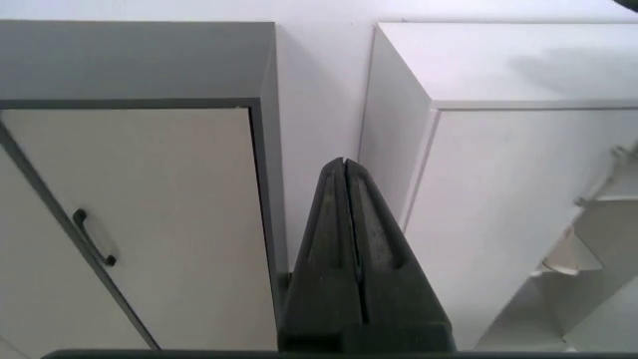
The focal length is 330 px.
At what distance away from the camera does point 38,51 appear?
347 millimetres

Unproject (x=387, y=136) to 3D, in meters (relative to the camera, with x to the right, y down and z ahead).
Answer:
(0.089, -0.061, 0.423)

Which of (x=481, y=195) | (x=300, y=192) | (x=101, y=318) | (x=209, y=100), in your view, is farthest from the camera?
(x=300, y=192)

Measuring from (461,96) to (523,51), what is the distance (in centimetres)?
16.9

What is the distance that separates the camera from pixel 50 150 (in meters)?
0.297

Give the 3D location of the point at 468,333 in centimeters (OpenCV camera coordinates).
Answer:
(28.0, 28.1, 60.5)

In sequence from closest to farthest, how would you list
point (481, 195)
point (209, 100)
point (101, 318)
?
point (209, 100) < point (481, 195) < point (101, 318)

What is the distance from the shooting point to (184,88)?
291mm

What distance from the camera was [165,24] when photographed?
0.439 metres

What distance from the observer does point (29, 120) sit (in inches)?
10.88

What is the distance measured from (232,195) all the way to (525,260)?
41.1 centimetres

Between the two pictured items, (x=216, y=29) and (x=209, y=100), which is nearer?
(x=209, y=100)

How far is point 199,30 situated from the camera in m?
0.419

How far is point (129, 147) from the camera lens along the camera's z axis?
0.993 ft

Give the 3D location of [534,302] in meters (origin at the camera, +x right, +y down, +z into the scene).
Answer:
(0.486, 0.268, 0.726)

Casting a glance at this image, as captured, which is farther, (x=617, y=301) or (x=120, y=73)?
(x=617, y=301)

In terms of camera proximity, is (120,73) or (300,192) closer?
(120,73)

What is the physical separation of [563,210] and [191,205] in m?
0.439

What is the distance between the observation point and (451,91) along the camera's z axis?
29.8cm

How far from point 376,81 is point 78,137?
36.5cm

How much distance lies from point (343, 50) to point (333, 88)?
0.205 ft

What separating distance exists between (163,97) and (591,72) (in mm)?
430

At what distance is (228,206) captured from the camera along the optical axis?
363 mm
